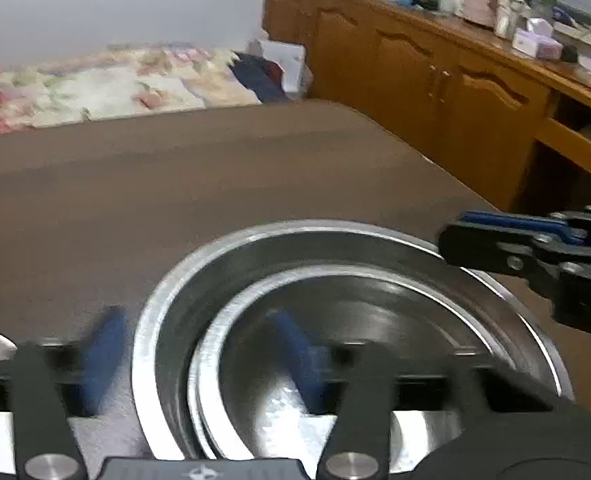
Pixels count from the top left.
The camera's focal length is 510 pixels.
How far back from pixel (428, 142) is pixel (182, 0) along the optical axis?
Estimated 0.44 m.
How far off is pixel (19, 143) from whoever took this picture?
0.37 m, roughly.
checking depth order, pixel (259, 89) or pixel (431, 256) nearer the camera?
Looks like pixel (431, 256).
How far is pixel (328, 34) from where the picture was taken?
About 1.93 m.
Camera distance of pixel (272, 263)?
It's roughly 0.21 m from the lens.
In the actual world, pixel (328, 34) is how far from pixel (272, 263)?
It's about 1.92 m.
